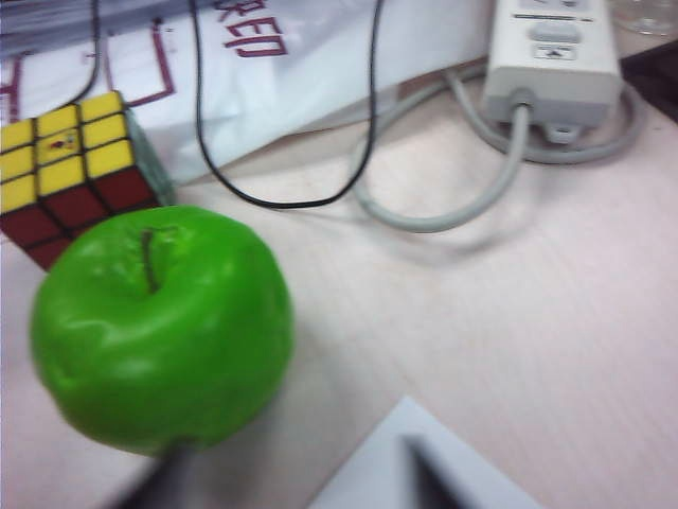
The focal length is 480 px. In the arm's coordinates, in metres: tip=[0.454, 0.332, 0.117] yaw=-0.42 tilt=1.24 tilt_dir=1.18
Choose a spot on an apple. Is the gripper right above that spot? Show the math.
Apple: pixel (162, 329)
Going straight down, the gripper lands: below the image
Gap right in the image ~ -0.042 m
Gap up in the image ~ 0.033 m
Image right, in the arm's axes = (cos(yaw), sin(yaw)) = (cos(-0.42), sin(-0.42)) = (0.913, -0.408)
Image up, in the arm's axes = (-sin(yaw), cos(yaw)) = (0.408, 0.913)
Move = gap right * image right + gap up * image up = -0.042 * (0.913, -0.408) + 0.033 * (0.408, 0.913) = (-0.025, 0.047) m
New position = tip + move = (0.454, 0.332) + (-0.025, 0.047) = (0.429, 0.379) m
Distance to move = sqrt((-0.025)**2 + 0.047**2) = 0.053 m
Lined up (within 0.02 m)? 0.053 >= 0.02, so no
